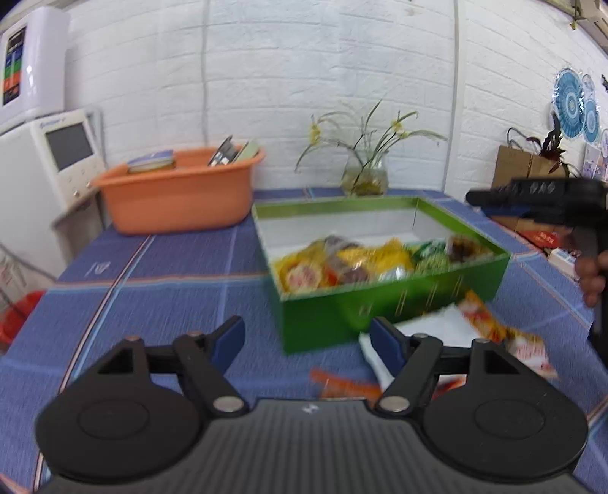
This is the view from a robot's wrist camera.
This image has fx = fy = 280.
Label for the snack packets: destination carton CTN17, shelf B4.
(1) The spot at pixel (461, 363) to the box located at (395, 308), how far, in metres? Round it. Leave out the unit.
Solution: 0.16
(2) Would you say the spot at pixel (413, 238) is behind the spot at pixel (346, 382), depth-wise, from the camera's view?
Solution: yes
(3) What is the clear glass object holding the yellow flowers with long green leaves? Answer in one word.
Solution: Vase
(4) Which sits in front relative to the camera, the spot at pixel (298, 24) or the spot at pixel (461, 363)?
Solution: spot at pixel (461, 363)
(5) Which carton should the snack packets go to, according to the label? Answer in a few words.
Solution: Carton CTN17
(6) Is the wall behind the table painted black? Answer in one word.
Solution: No
(7) The box located at (395, 308) — depth, in metres? Round it. Leave out the unit.
Solution: 0.25
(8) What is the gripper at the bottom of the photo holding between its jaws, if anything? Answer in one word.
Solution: Nothing
